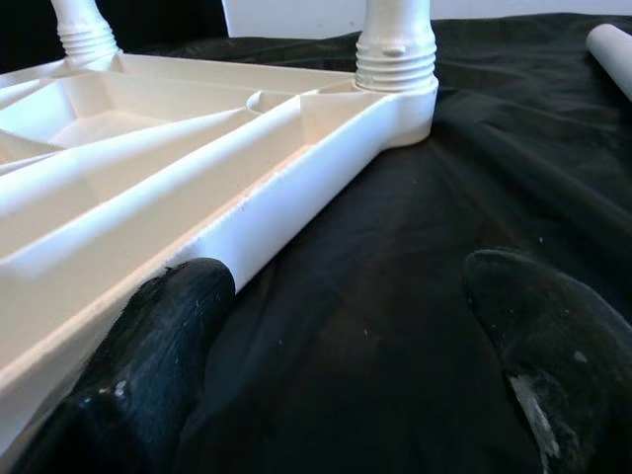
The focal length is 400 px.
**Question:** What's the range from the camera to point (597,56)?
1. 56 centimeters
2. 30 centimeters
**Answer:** 2.

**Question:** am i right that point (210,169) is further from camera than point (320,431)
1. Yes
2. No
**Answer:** 1.

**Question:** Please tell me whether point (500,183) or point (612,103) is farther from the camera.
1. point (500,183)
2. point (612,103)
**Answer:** 2.

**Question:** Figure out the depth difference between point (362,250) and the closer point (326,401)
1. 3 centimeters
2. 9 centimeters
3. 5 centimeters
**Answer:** 3.

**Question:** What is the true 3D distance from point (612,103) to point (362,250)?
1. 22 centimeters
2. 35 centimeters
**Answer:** 1.

